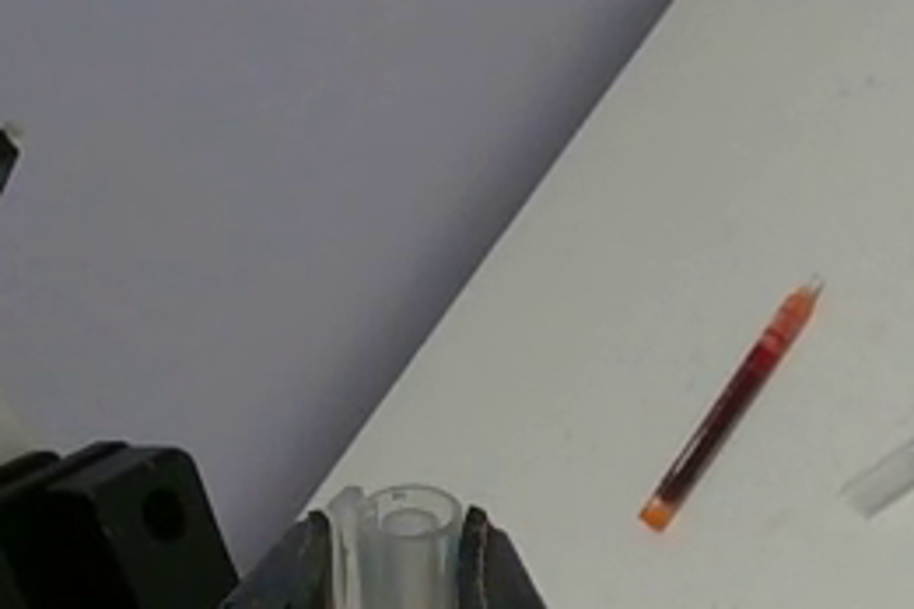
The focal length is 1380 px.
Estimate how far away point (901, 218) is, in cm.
55.2
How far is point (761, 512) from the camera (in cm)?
52.3
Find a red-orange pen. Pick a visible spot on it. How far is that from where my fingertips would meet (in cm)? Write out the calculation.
Where the fingertips would meet: pixel (394, 564), depth ≈ 14.9 cm
Red-orange pen: pixel (733, 411), depth ≈ 55.9 cm
Ahead = object depth - fingertip depth = 55.9 - 14.9 = 41.0 cm
Right of the fingertips ≈ 12.3 cm
Down from the fingertips ≈ -1.1 cm
Total distance = √(ahead² + right² + down²) = √(41.0² + 12.3² + (-1.1)²) = 42.8 cm
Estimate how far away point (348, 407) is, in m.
0.774
